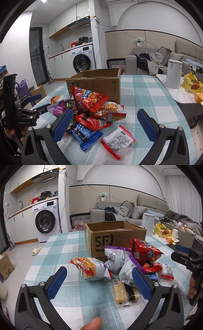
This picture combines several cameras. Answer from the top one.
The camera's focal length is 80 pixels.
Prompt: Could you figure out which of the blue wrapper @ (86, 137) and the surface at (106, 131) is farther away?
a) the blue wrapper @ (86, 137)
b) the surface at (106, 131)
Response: b) the surface at (106, 131)

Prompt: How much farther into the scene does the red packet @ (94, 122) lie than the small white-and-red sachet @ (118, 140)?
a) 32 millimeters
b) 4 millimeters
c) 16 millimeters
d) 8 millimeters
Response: a) 32 millimeters

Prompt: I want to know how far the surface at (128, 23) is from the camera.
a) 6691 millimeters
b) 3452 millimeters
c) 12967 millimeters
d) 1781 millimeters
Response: d) 1781 millimeters

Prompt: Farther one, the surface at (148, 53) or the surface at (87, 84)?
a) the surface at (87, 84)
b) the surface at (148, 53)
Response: b) the surface at (148, 53)

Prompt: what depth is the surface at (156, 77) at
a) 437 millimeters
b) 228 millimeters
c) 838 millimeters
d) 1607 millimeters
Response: c) 838 millimeters

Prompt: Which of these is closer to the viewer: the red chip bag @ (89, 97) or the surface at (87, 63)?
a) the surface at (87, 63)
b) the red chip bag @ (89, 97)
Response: b) the red chip bag @ (89, 97)

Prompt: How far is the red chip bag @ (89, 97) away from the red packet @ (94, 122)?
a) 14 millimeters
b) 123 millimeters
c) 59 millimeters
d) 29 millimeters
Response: c) 59 millimeters

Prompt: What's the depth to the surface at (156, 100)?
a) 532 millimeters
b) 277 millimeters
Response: b) 277 millimeters

